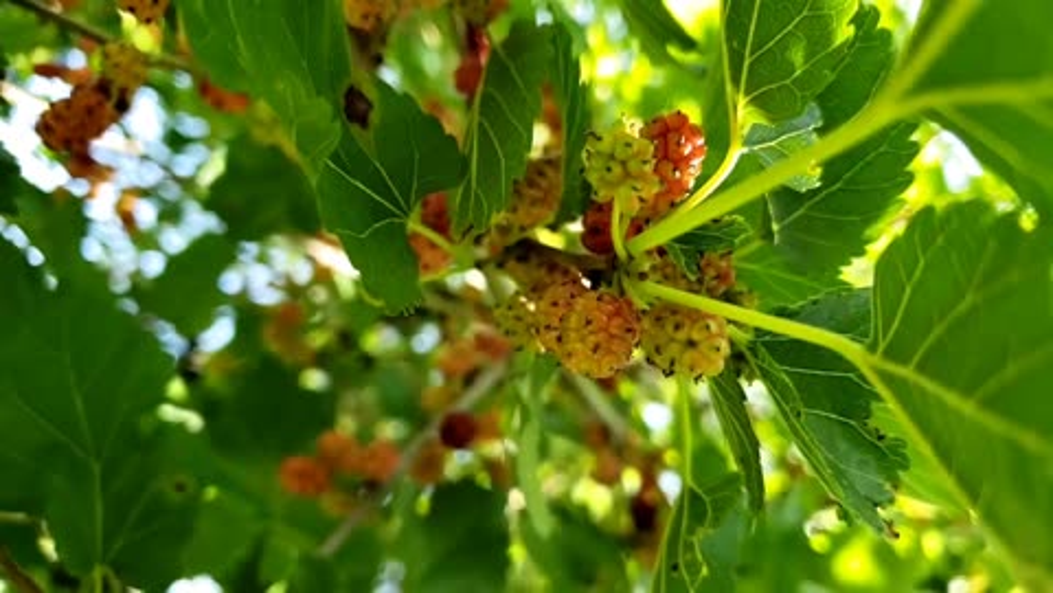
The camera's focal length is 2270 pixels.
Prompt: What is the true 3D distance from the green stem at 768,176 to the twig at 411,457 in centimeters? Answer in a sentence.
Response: That's roughly 20.9 cm.

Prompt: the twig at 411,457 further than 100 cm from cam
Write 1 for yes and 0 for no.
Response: 0

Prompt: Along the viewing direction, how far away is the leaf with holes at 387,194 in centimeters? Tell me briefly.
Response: Estimated at 35.5 cm.

